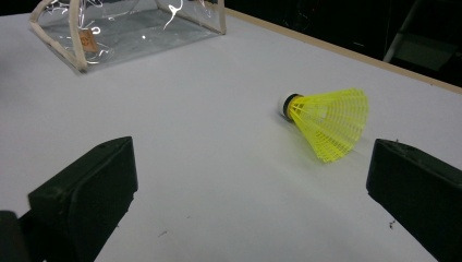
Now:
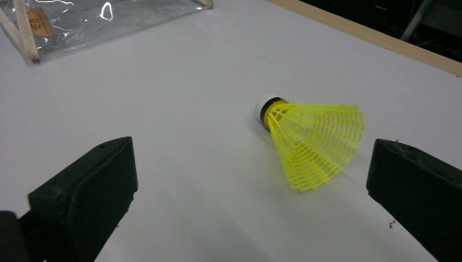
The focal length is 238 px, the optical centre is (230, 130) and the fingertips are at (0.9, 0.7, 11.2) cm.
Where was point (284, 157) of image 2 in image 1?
[308, 138]
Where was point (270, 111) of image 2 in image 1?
[293, 103]
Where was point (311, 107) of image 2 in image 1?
[324, 97]
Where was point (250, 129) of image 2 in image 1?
[273, 121]
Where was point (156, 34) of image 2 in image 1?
[182, 53]
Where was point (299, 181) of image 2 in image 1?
[321, 155]
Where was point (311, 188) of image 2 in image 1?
[330, 160]
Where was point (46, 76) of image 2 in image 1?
[91, 84]
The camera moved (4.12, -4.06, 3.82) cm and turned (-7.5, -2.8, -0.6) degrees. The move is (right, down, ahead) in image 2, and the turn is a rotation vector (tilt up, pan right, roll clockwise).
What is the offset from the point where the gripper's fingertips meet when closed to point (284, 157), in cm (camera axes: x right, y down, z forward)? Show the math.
Match in image 1: (308, 138)
Lens distortion: small
Without the rotation = (308, 138) rotated by (7.5, 2.8, 0.6) degrees = (322, 108)
Disparity in y = 108 − 157 = -49 px
Pixels from centre = 108 − 130 = -22 px
Depth = (focal length × move down − pixels from centre × move ahead) ÷ disparity = (238 × (-4.06) − (-22) × 3.82) ÷ (-49) = (-966.28 − (-84.04)) ÷ (-49) = -882.24 ÷ (-49) = 18.0 cm
Right of the camera = (x − centre x) × depth ÷ focal length = (284 − 230) × 18.0 ÷ 238 = 4.1 cm
Down from the camera = (y − centre y) × depth ÷ focal length = (157 − 130) × 18.0 ÷ 238 = 2.0 cm
From the fingertips = (right, down, depth) − fingertips = (4.1, 2.0, 18.0) − (0.9, 0.7, 11.2) = (3.2, 1.3, 6.8) cm
Between the fingers? no
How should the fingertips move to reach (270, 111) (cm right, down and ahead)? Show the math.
Match in image 1: (293, 103)
Lens distortion: small
Without the rotation = (293, 103) rotated by (7.5, 2.8, 0.6) degrees = (308, 71)
Disparity in y = 71 − 111 = -40 px
Pixels from centre = 71 − 130 = -59 px
Depth = (focal length × move down − pixels from centre × move ahead) ÷ disparity = (238 × (-4.06) − (-59) × 3.82) ÷ (-40) = (-966.28 − (-225.38)) ÷ (-40) = -740.9 ÷ (-40) = 18.5 cm
Right of the camera = (x − centre x) × depth ÷ focal length = (270 − 230) × 18.5 ÷ 238 = 3.1 cm
Down from the camera = (y − centre y) × depth ÷ focal length = (111 − 130) × 18.5 ÷ 238 = -1.5 cm
From the fingertips = (right, down, depth) − fingertips = (3.1, -1.5, 18.5) − (0.9, 0.7, 11.2) = (2.2, -2.2, 7.3) cm
Between the fingers? no
